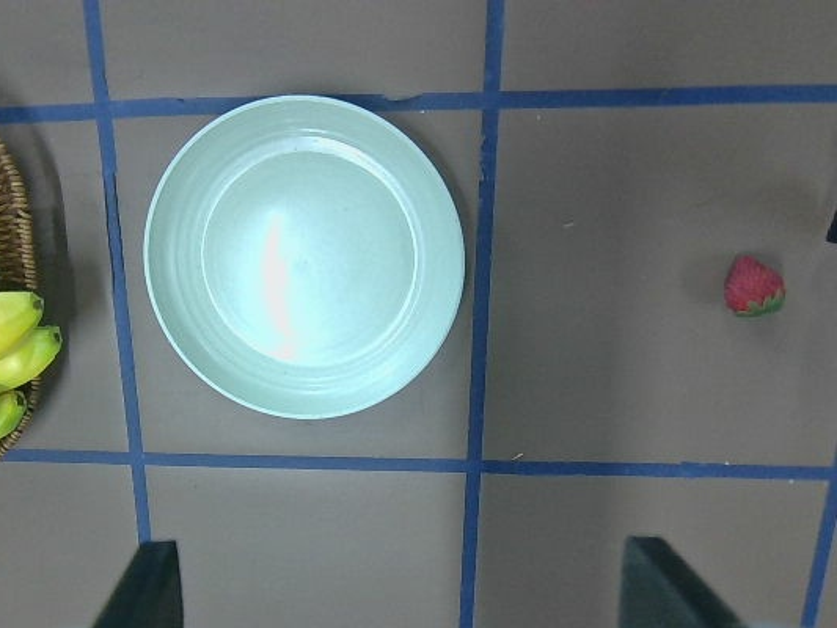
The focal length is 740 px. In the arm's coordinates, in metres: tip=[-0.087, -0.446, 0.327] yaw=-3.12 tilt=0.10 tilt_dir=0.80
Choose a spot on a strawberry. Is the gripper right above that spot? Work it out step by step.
Strawberry: at (754, 289)
Going straight down, the gripper lands at: (412, 297)
Gap right in the picture: about 0.200 m
Gap up in the picture: about 0.006 m
Picture right, in the arm's axes = (cos(yaw), sin(yaw)) = (cos(-3.12), sin(-3.12)) = (-1.000, -0.022)
Picture up, in the arm's axes = (-sin(yaw), cos(yaw)) = (0.022, -1.000)
Move = gap right * picture right + gap up * picture up = 0.200 * (-1.000, -0.022) + 0.006 * (0.022, -1.000) = (-0.200, -0.010) m
Goal = tip + move = (-0.087, -0.446) + (-0.200, -0.010) = (-0.287, -0.456) m
Distance to move = sqrt((-0.200)^2 + (-0.010)^2) = 0.200 m
Lined up (within 0.02 m)? 0.200 >= 0.02, so no
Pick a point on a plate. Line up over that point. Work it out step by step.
Plate: at (305, 239)
Going straight down, the gripper lands at: (412, 297)
Gap right in the picture: about -0.067 m
Gap up in the picture: about 0.036 m
Picture right, in the arm's axes = (cos(yaw), sin(yaw)) = (cos(-3.12), sin(-3.12)) = (-1.000, -0.022)
Picture up, in the arm's axes = (-sin(yaw), cos(yaw)) = (0.022, -1.000)
Move = gap right * picture right + gap up * picture up = -0.067 * (-1.000, -0.022) + 0.036 * (0.022, -1.000) = (0.068, -0.035) m
Goal = tip + move = (-0.087, -0.446) + (0.068, -0.035) = (-0.019, -0.481) m
Distance to move = sqrt(0.068^2 + (-0.035)^2) = 0.076 m
Already lined up (within 0.02 m)? 0.076 >= 0.02, so no
